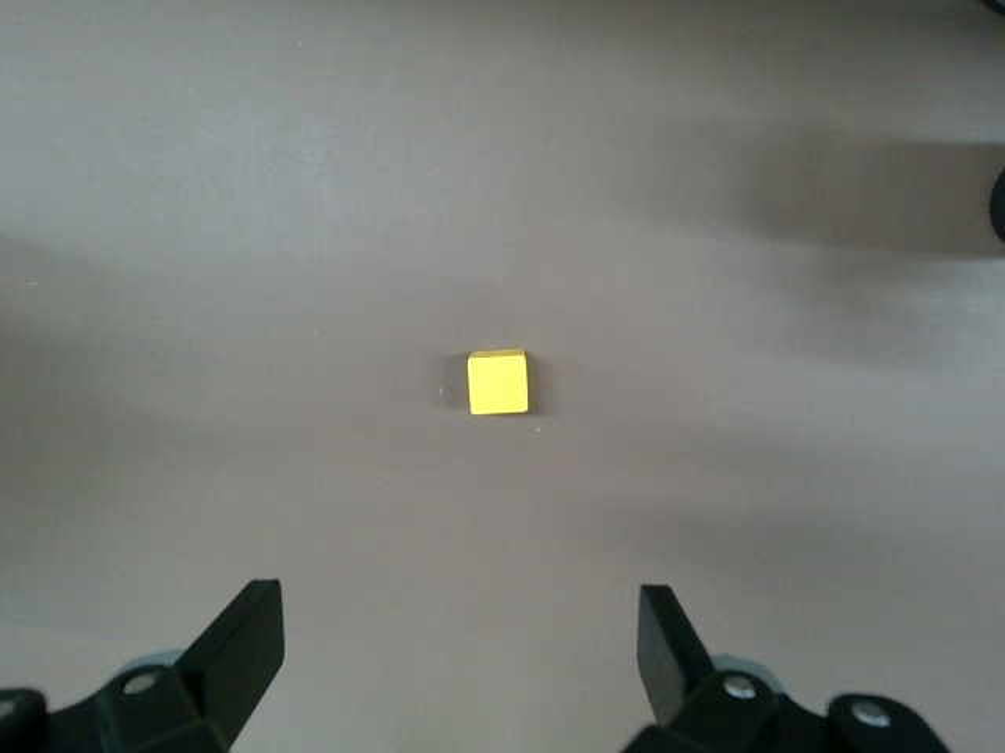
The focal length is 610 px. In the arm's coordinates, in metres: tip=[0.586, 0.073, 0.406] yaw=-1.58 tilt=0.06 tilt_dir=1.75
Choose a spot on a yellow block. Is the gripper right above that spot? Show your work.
Yellow block: at (498, 385)
Spot straight below the gripper: (516, 395)
Offset right in the image: about -0.015 m
Offset up in the image: about 0.010 m
Image right, in the arm's axes = (cos(yaw), sin(yaw)) = (cos(-1.58), sin(-1.58)) = (-0.009, -1.000)
Image up, in the arm's axes = (-sin(yaw), cos(yaw)) = (1.000, -0.009)
Move = offset right * image right + offset up * image up = -0.015 * (-0.009, -1.000) + 0.010 * (1.000, -0.009) = (0.010, 0.015) m
Goal = tip + move = (0.586, 0.073) + (0.010, 0.015) = (0.596, 0.088) m
Length of the move = sqrt(0.010^2 + 0.015^2) = 0.018 m
Lined up (within 0.02 m)? 0.018 < 0.02, so yes
